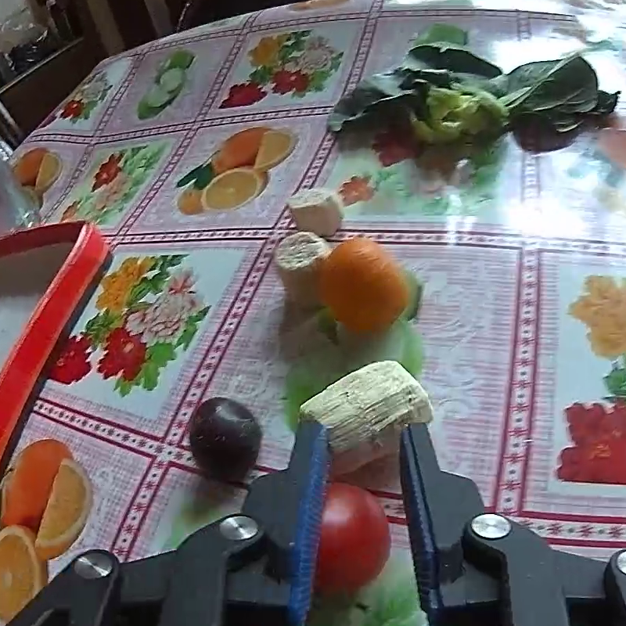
If a grayscale depth render shows close things white and distant things black, which would be whiter, the beige chunk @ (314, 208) or the red tomato @ (353, 554)?
1) the red tomato
2) the beige chunk
1
Assuming identical actual sizes, which would cover more pixels: the beige chunk or the red tomato @ (353, 554)?
1) the red tomato
2) the beige chunk
1
